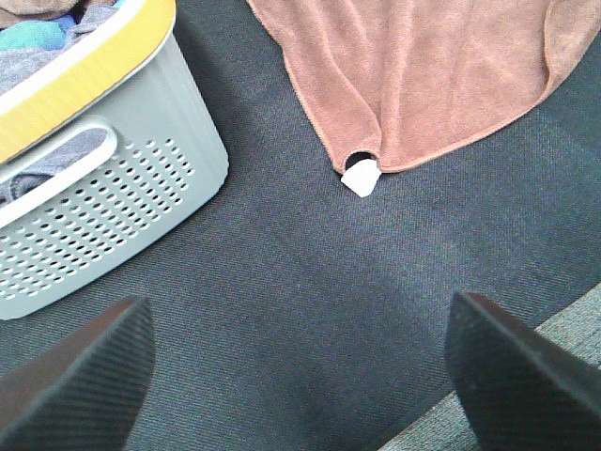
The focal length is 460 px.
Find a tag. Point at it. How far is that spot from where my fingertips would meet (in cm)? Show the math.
Where the fingertips would meet: pixel (298, 326), depth: about 12.1 cm
Tag: pixel (359, 178), depth: about 37.3 cm
Forward = object depth - fingertip depth = 37.3 - 12.1 = 25.2 cm
Right of the fingertips: about 4.9 cm
Down from the fingertips: about -5.3 cm
Total distance = sqrt(forward^2 + right^2 + down^2) = sqrt(25.2^2 + 4.9^2 + (-5.3)^2) = 26.2 cm
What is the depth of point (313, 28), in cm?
45.9
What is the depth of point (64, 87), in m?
0.222
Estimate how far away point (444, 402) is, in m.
0.309
